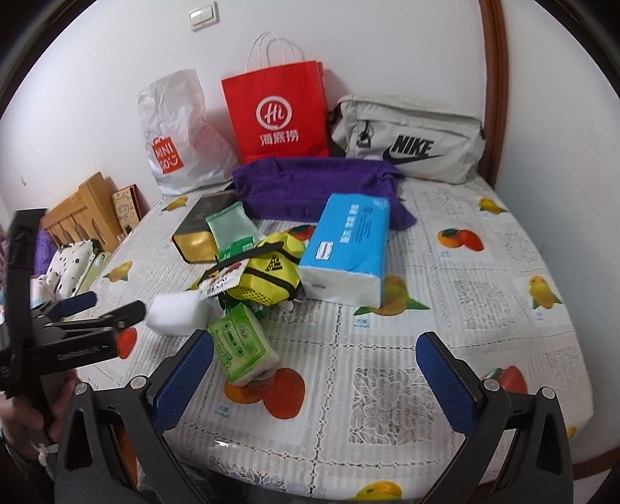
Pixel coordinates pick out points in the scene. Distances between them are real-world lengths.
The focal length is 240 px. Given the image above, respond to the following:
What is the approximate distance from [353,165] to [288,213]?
0.710 feet

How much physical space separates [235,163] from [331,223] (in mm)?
428

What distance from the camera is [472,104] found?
1.535ft

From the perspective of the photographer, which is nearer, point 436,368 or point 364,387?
point 436,368

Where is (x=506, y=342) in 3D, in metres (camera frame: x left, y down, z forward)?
(-0.220, 0.090, 0.197)

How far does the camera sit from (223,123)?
0.591 metres

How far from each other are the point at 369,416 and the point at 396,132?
1.651 ft

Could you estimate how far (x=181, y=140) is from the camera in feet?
1.438

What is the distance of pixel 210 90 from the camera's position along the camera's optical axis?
0.514 m

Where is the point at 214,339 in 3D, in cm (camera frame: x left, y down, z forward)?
(10.4, 7.8, 22.4)

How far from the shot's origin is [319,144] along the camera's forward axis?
525 millimetres

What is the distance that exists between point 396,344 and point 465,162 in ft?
1.509

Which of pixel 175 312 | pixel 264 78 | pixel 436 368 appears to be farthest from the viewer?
pixel 264 78

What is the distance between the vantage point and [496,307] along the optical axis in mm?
233

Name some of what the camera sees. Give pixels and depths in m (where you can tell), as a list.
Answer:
- yellow mesh pouch (271,271)
- purple towel (317,182): 0.491 m
- grey Nike bag (410,136): 0.429 m
- green tissue pack (242,345): 0.210 m
- green pouch (233,229): 0.331 m
- blue tissue pack (344,248): 0.253 m

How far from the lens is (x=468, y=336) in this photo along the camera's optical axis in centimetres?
21.6

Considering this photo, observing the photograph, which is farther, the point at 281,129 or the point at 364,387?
the point at 281,129

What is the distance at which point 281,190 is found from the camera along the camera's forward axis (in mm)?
484
